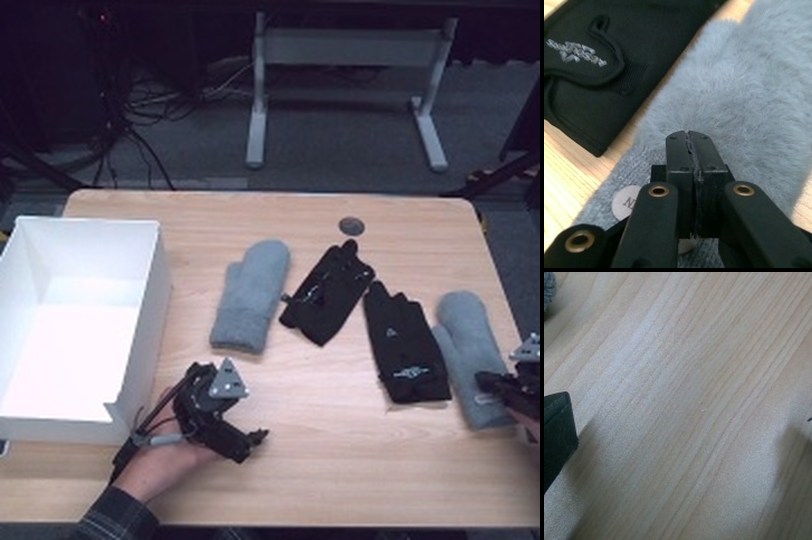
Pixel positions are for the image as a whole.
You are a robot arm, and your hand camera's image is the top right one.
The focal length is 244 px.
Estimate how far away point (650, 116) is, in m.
0.134
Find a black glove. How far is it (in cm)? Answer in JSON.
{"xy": [598, 62], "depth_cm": 13.9}
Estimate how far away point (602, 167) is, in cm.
13.8
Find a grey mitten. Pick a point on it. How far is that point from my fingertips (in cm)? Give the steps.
Where the fingertips would meet: at (684, 147), depth ≈ 11.2 cm
Grey mitten: at (765, 94), depth ≈ 14.0 cm
Forward = object depth - fingertip depth = 14.0 - 11.2 = 2.8 cm
Right of the fingertips ≈ 4.9 cm
Down from the fingertips ≈ -2.9 cm
Straight-line distance = √(forward² + right² + down²) = √(2.8² + 4.9² + (-2.9)²) = 6.3 cm
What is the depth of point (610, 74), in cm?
13.3
